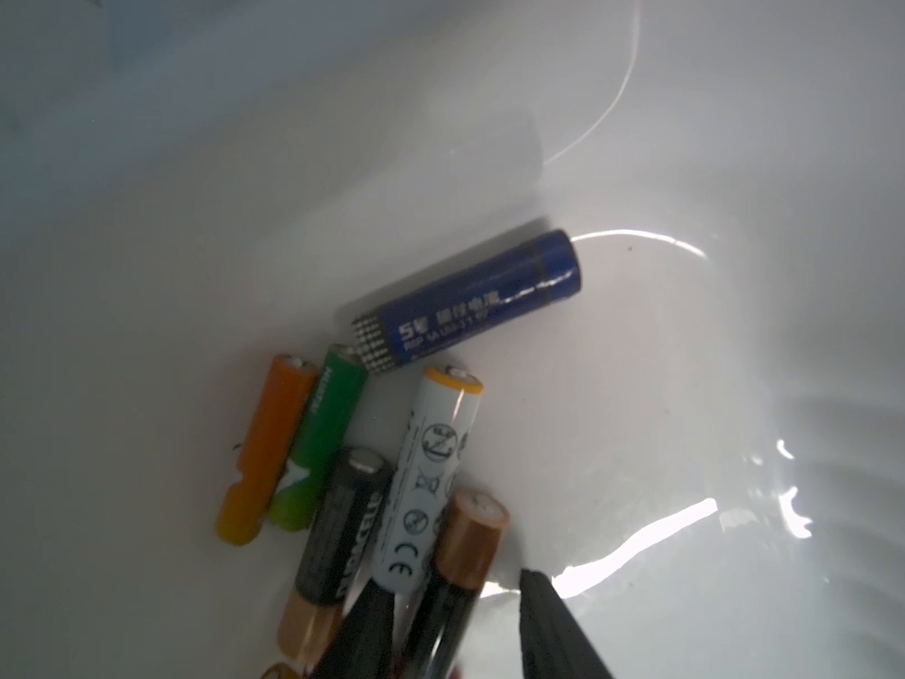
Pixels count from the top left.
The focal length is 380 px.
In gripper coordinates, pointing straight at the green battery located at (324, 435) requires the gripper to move up.
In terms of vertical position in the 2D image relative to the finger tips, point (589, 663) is further down.
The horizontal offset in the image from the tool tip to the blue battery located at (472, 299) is 0.1 in right.
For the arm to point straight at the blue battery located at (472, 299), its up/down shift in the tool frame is 2.4 in up.
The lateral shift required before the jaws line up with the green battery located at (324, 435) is 1.2 in left.
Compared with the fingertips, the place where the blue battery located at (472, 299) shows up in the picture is higher.
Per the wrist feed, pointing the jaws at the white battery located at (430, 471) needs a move up.
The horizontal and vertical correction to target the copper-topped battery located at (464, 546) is 0.0 in right and 0.6 in up.
